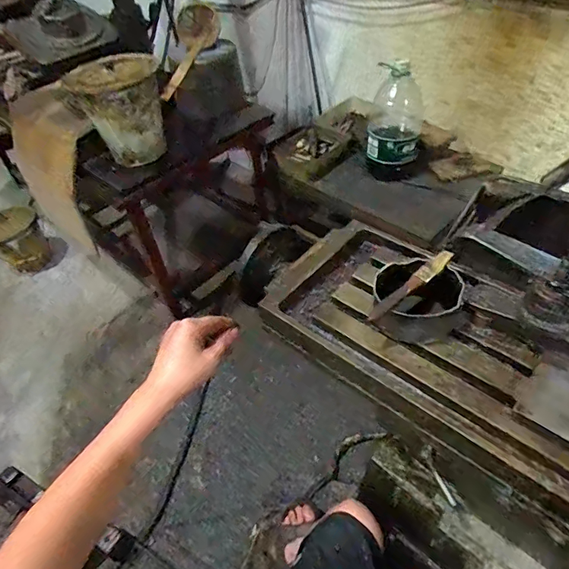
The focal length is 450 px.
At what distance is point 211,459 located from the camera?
1383mm

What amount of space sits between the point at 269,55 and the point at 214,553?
191.8 cm

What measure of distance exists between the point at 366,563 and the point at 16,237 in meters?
1.762

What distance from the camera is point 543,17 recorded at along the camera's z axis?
4.403ft

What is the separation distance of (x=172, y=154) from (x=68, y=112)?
44.1 centimetres

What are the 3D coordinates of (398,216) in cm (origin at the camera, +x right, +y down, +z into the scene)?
(36.0, -21.5, 141.0)

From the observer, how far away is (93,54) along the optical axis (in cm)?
131.1

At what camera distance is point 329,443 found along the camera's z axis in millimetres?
1374

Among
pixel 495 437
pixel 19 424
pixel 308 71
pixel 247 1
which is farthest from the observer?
pixel 308 71

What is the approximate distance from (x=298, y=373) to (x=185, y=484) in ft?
1.581

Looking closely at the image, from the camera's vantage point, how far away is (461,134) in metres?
1.699

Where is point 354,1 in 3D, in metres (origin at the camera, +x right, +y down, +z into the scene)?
(0.273, -1.108, 1.748)

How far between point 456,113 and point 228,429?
1384 mm

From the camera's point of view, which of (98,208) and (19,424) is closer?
(19,424)

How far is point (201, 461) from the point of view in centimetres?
137.7

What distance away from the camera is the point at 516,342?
52.9 cm

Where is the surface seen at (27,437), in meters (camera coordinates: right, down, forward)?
(-0.891, 0.529, 1.546)

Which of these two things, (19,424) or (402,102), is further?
(19,424)

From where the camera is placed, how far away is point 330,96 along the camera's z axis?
2.025 metres

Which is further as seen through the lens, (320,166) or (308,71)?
(308,71)

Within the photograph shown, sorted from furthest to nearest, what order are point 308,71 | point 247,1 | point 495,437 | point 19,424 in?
1. point 308,71
2. point 247,1
3. point 19,424
4. point 495,437

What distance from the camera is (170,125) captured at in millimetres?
1364

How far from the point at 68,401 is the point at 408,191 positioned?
1.370 m
